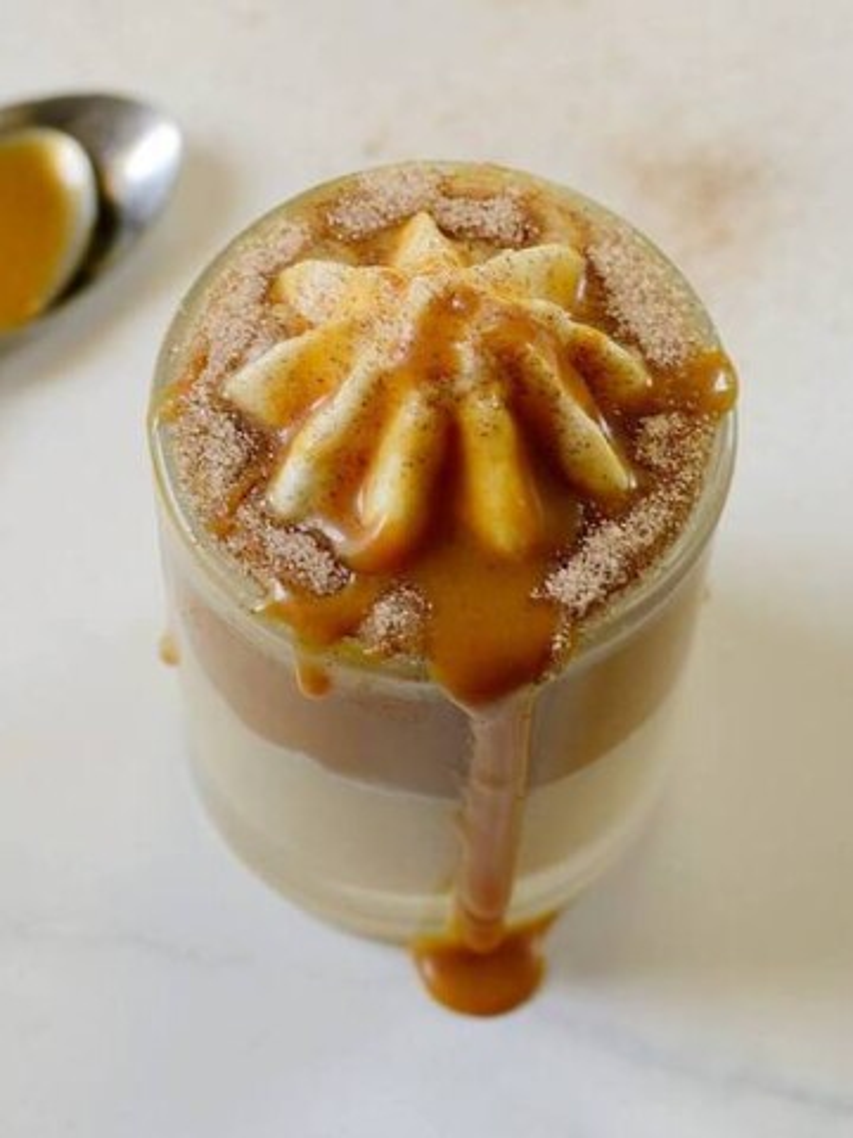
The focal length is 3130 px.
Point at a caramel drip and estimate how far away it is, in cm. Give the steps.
Position in the image: (494, 821)
Endpoints: (475, 951), (508, 698)
Apparent span = √((508 − 475)² + (951 − 698)²) = 255 px
Actual span ≈ 3.6 cm
Depth = focal length × actual span ÷ apparent span = 3130 × 3.6 ÷ 255 = 44.2 cm
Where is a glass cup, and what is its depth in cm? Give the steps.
Position in the image: (401, 733)
Endpoints: (188, 698), (664, 762)
Apparent span = √((664 − 188)² + (762 − 698)²) = 480 px
Actual span ≈ 6.8 cm
Depth = focal length × actual span ÷ apparent span = 3130 × 6.8 ÷ 480 = 44.3 cm
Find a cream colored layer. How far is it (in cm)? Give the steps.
Position in the image: (403, 828)
Endpoints: (204, 800), (626, 842)
Apparent span = √((626 − 204)² + (842 − 800)²) = 424 px
Actual span ≈ 6.2 cm
Depth = focal length × actual span ÷ apparent span = 3130 × 6.2 ÷ 424 = 45.8 cm
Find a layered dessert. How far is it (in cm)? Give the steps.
Position in the image: (437, 548)
Endpoints: (430, 982), (451, 171)
Apparent span = √((451 − 430)² + (982 − 171)²) = 811 px
Actual span ≈ 11.0 cm
Depth = focal length × actual span ÷ apparent span = 3130 × 11.0 ÷ 811 = 42.5 cm
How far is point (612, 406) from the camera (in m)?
0.430
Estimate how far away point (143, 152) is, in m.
0.557
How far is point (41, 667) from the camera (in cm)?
49.6
